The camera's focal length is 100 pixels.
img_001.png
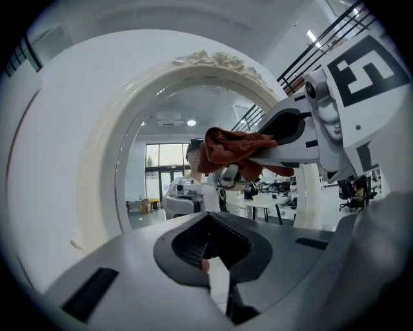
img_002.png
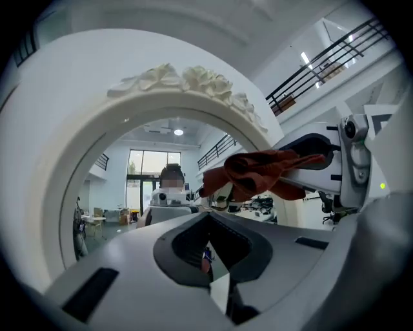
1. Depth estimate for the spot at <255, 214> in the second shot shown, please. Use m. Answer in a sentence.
The distance from the camera to the spot at <255, 214> in the second shot shown is 1.858m.
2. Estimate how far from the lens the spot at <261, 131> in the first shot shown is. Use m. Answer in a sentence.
The spot at <261, 131> in the first shot shown sits 0.127m from the camera.
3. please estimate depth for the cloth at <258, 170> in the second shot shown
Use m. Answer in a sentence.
The distance from the camera to the cloth at <258, 170> in the second shot shown is 0.096m.
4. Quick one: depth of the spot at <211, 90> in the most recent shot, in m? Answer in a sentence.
The z-distance from the camera to the spot at <211, 90> in the most recent shot is 0.153m.
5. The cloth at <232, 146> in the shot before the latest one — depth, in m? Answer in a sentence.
The cloth at <232, 146> in the shot before the latest one sits 0.109m from the camera.
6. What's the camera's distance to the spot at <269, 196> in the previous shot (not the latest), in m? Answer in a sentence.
Relative to the camera, the spot at <269, 196> in the previous shot (not the latest) sits at a depth of 1.790m.
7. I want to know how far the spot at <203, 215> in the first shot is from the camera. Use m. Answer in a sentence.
The spot at <203, 215> in the first shot has a depth from the camera of 0.097m.
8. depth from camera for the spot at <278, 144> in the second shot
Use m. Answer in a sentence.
The spot at <278, 144> in the second shot is at a depth of 0.125m.
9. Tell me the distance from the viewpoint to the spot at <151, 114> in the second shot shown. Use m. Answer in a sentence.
The depth of the spot at <151, 114> in the second shot shown is 0.138m.
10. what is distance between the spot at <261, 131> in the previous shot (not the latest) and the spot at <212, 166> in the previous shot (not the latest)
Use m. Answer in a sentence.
The distance separating the spot at <261, 131> in the previous shot (not the latest) and the spot at <212, 166> in the previous shot (not the latest) is roughly 0.087m.
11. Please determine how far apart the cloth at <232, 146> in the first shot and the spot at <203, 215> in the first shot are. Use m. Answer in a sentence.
As the crow flies, the cloth at <232, 146> in the first shot to the spot at <203, 215> in the first shot is 0.083m.
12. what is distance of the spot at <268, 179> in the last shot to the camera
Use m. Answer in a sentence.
The z-distance from the camera to the spot at <268, 179> in the last shot is 0.087m.
